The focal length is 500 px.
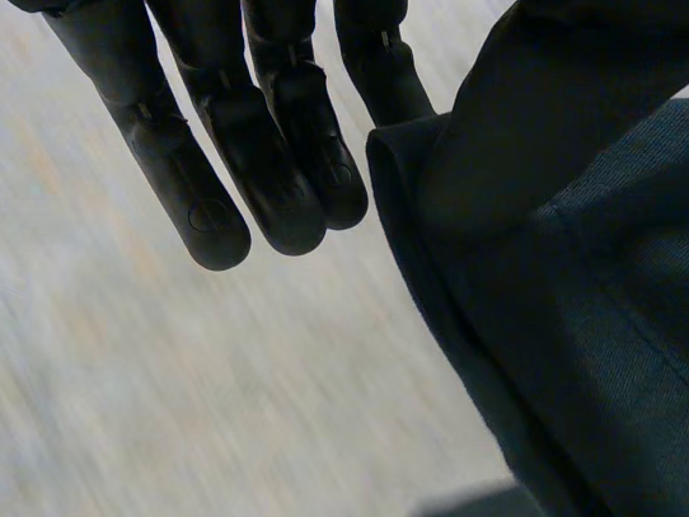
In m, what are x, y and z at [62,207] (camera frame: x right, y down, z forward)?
(-0.310, -0.056, 0.551)

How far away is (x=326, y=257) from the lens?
1.897ft

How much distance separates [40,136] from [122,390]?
29.8cm

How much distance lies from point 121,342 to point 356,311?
0.26 m

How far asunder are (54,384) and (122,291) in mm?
117

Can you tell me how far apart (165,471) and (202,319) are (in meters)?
0.16

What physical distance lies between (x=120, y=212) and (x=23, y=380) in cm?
20.1

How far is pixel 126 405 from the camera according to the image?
53.0 cm

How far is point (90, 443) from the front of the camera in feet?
1.71

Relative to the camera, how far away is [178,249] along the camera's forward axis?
559mm

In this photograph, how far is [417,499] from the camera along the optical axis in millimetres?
550

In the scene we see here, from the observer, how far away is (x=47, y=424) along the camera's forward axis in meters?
0.52

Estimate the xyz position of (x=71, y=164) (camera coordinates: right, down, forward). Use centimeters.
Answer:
(-30.5, -10.5, 55.9)

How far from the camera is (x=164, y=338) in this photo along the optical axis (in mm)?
544

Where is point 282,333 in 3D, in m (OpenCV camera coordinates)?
(-0.069, 0.084, 0.559)

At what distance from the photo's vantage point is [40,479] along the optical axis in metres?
0.51

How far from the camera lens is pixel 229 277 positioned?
562mm

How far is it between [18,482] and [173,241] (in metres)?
0.29
